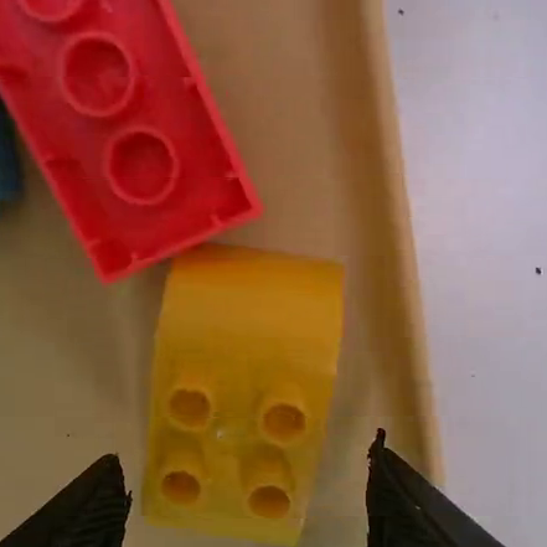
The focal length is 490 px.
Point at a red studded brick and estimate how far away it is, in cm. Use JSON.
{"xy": [190, 185], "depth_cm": 8.3}
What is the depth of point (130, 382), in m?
0.108
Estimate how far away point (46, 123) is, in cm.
8.2
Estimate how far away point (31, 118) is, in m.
0.082
